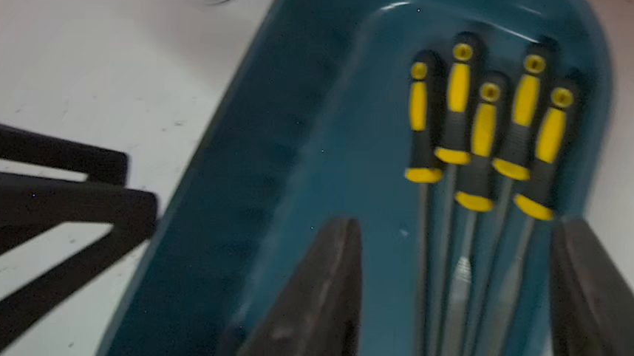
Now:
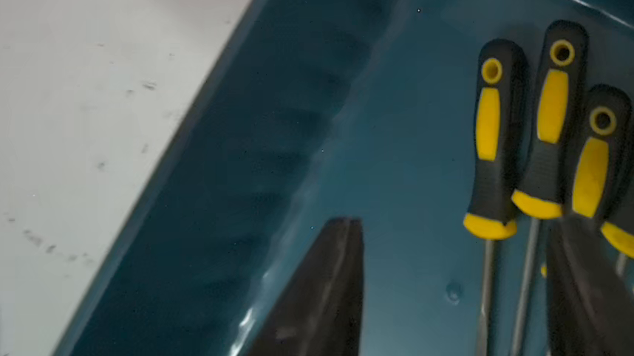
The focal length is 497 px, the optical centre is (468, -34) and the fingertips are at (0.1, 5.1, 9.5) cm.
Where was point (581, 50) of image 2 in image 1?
[477, 49]
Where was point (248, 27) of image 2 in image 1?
[247, 66]
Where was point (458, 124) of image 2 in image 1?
[398, 109]
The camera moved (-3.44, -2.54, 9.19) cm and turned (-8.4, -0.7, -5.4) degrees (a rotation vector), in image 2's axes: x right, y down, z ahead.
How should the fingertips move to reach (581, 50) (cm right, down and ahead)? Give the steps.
Same point in image 1: (477, 49)
Lens distortion: small
Without the rotation = (477, 49) rotated by (8.4, 0.7, 5.4) degrees = (479, -24)
Shift in x = 479 - 581 = -102 px
Pixels from centre = 479 - 468 = 11 px
Depth = (focal length · move right - pixels from centre · move ahead) / shift = (497 · (-3.44) - 11 · 9.19) / (-102) = (-1709.68 - 101.09) / (-102) = -1810.77 / (-102) = 17.8 cm
Right of the camera ≈ 4.1 cm
Down from the camera ≈ 2.8 cm
Offset = (right, down, depth) - fingertips = (4.1, 2.8, 17.8) - (0.1, 5.1, 9.5) = (4.0, -2.3, 8.3) cm
Between the fingers? no
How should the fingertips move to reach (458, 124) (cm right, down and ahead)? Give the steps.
Same point in image 1: (398, 109)
Lens distortion: small
Without the rotation = (398, 109) rotated by (8.4, 0.7, 5.4) degrees = (397, 26)
Shift in y = 26 - 124 = -98 px
Pixels from centre = 26 - (-34) = 60 px
Depth = (focal length · move down - pixels from centre · move ahead) / shift = (497 · (-2.54) - 60 · 9.19) / (-98) = (-1262.38 - 551.4) / (-98) = -1813.78 / (-98) = 18.5 cm
Right of the camera ≈ -0.3 cm
Down from the camera ≈ 5.5 cm
Offset = (right, down, depth) - fingertips = (-0.3, 5.5, 18.5) - (0.1, 5.1, 9.5) = (-0.4, 0.4, 9.0) cm
Between the fingers? no
